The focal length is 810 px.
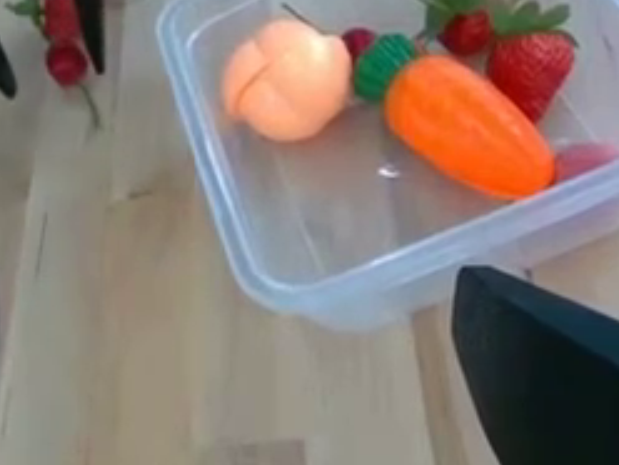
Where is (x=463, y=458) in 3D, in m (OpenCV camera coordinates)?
(0.049, 0.074, 0.289)

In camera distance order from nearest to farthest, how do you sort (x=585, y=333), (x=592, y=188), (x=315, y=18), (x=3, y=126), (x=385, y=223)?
1. (x=585, y=333)
2. (x=592, y=188)
3. (x=385, y=223)
4. (x=315, y=18)
5. (x=3, y=126)

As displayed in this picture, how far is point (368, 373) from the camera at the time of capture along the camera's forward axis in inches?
12.25

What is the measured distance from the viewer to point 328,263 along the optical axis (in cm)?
33.7

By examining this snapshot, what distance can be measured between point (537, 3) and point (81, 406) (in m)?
0.247

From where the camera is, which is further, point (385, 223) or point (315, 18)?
point (315, 18)

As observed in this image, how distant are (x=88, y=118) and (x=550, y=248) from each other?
0.236 meters

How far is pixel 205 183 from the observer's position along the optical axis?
11.08 inches

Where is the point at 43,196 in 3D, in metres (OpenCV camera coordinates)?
(-0.135, -0.018, 0.398)

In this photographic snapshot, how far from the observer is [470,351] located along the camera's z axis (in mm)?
111

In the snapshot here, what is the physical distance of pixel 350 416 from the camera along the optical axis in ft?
0.999

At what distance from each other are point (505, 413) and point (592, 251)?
22.8cm

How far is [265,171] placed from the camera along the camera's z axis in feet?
1.209

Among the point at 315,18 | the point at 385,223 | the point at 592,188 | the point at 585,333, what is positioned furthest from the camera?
the point at 315,18

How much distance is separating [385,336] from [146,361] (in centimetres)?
9.8

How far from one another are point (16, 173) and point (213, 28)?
0.460ft

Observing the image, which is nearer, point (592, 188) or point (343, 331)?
point (592, 188)

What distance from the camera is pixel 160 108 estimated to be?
0.408 m

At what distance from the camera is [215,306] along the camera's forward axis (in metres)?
0.341

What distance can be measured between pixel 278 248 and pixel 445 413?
0.094m

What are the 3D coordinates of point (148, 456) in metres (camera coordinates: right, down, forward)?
(-0.063, 0.086, 0.314)

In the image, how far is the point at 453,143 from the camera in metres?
0.314

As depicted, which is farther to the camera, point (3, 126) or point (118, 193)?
point (3, 126)
